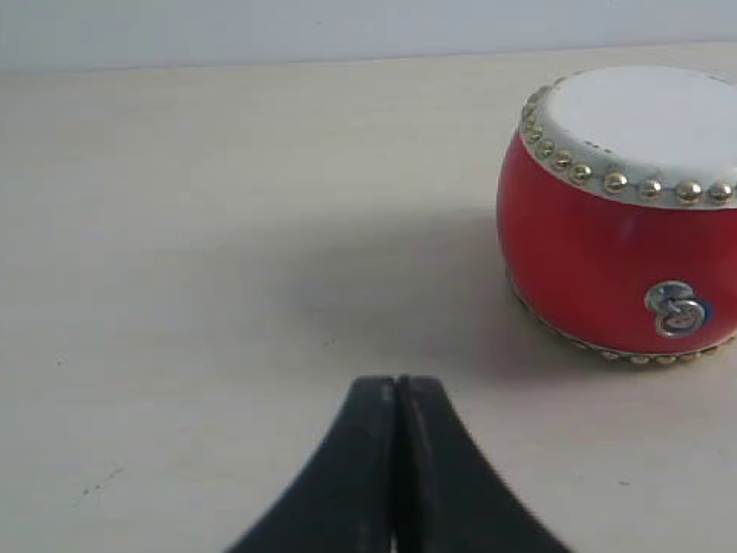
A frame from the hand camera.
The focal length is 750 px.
**Question:** Find the drum and give the pixel.
**Answer:** 647,210

**Question:** At what distance from the camera does the spot at 465,170 appear? Answer in meters. Leave out the unit.
**Answer:** 0.489

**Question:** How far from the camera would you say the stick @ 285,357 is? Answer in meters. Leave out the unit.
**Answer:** not in the image

**Question:** Camera distance of the spot at 3,201? Answer in meters. Leave out the unit.
**Answer:** 0.478

